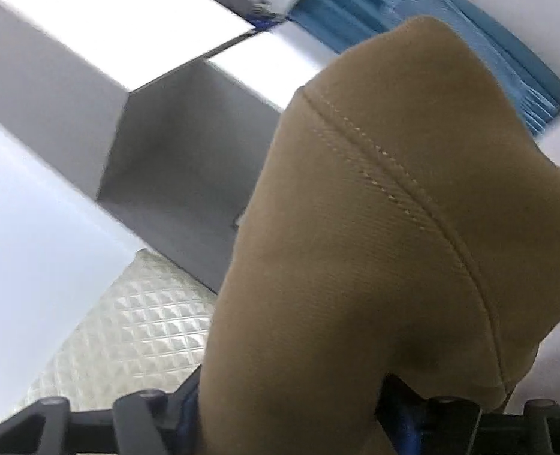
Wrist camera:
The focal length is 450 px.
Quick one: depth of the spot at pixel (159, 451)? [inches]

2.7

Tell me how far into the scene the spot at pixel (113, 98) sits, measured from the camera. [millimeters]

1249

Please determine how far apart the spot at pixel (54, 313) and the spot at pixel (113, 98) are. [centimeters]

68.1

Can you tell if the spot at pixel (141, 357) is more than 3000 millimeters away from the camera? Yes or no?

No.

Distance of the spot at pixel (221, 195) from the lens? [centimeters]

185.2

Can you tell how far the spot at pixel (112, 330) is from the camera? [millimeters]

1258

